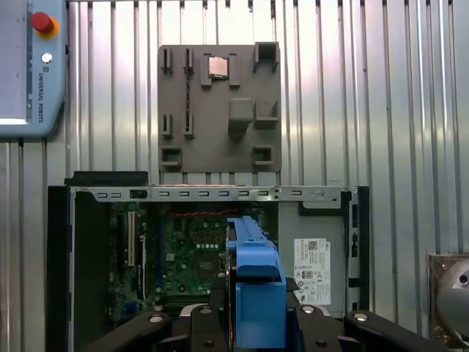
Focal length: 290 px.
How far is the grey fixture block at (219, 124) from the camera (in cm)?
49.7
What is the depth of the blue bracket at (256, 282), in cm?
12.8
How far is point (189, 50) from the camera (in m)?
0.472
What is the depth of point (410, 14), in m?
0.515
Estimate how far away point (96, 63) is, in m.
0.498
